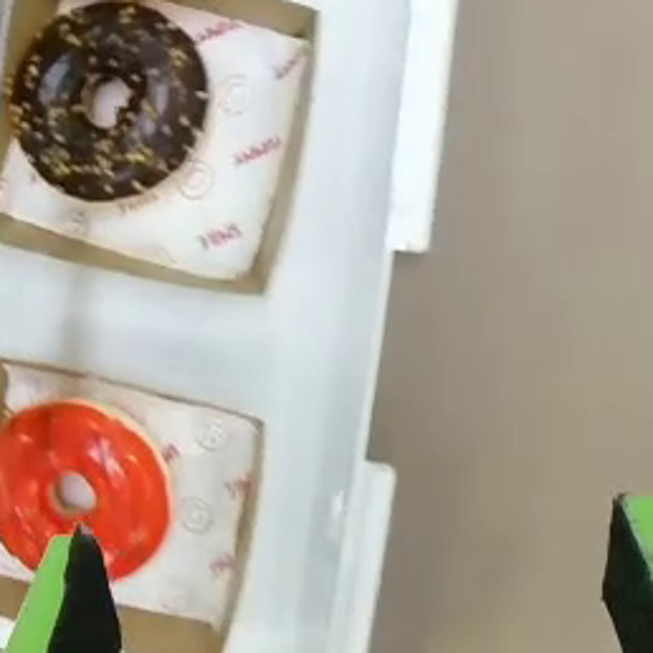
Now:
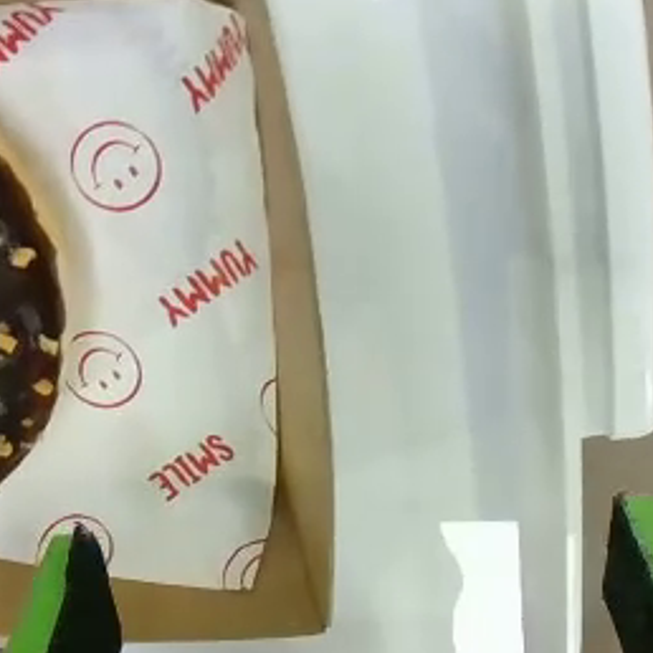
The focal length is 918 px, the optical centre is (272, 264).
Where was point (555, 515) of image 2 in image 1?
[375, 298]
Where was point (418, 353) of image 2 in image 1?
[333, 207]
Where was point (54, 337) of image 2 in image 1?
[199, 133]
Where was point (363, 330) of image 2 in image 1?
[313, 189]
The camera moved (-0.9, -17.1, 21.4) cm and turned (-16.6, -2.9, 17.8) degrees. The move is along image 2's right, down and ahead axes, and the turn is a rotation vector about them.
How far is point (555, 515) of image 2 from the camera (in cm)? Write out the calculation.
Same point in image 1: (375, 298)
Lens distortion: too large to triangulate
Estimated depth ≈ 18.2 cm
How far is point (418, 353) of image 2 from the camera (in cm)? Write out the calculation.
Same point in image 1: (333, 207)
Lens distortion: small
Without the rotation = (333, 207) rotated by (16.6, 2.9, -17.8) degrees = (320, -94)
Parallax in y = -94 - 353 = -447 px
Pixels from centre = -94 - 264 = -358 px
Depth = (focal length * move down - pixels from centre * move ahead) / parallax = (918 * (-17.1) - (-358) * 21.4) / (-447) = (-15697.8 - (-7661.2)) / (-447) = -8036.6 / (-447) = 18.0 cm
